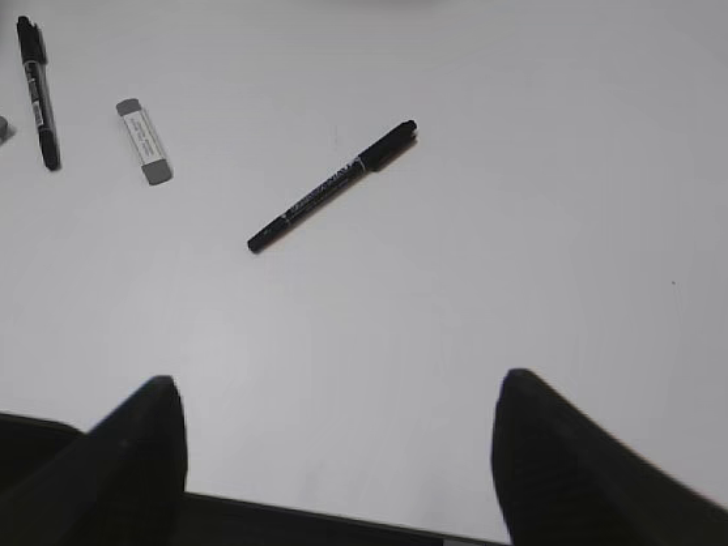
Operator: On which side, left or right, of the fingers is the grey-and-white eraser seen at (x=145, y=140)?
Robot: Compared with the jaws, the grey-and-white eraser seen at (x=145, y=140) is off to the left.
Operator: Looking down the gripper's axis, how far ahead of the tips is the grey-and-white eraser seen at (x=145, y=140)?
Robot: Measured along the approach axis, the fingertips are short of the grey-and-white eraser seen at (x=145, y=140) by 0.312 metres.
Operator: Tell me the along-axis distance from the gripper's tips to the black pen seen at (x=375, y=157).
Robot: To be level with the black pen seen at (x=375, y=157), the gripper must still advance 0.301 metres.
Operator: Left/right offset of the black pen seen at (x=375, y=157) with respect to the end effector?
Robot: The side offset from the fingertips to the black pen seen at (x=375, y=157) works out to 0.026 metres right.
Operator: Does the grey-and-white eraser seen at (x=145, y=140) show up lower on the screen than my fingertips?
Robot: No.
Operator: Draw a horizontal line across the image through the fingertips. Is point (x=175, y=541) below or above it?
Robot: Point (x=175, y=541) appears below the fingertips in the image.
